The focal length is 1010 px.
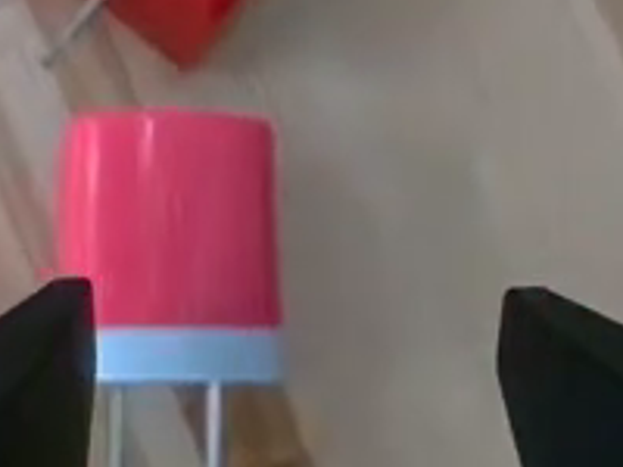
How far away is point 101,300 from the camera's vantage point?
0.403 feet

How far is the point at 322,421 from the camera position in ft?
0.515

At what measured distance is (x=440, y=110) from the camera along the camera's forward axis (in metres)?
0.170

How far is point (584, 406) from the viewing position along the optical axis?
91 millimetres

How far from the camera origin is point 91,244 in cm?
12.5

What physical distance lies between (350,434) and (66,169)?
2.39 inches

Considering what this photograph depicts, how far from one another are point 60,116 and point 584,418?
0.093m

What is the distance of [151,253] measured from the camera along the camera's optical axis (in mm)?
123

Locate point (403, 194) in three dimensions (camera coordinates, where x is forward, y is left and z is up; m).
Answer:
(0.166, -0.014, 0.007)

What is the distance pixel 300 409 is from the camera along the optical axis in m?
0.156

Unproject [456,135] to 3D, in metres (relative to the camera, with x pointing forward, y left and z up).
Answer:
(0.170, -0.024, 0.017)

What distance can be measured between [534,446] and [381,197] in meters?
0.070

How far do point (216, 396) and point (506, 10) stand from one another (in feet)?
0.273

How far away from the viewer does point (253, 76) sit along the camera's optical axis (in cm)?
16.1

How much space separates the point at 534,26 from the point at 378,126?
1.38 inches

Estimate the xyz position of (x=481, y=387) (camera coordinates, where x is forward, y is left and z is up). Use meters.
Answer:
(0.165, -0.026, -0.024)

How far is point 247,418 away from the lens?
0.504ft
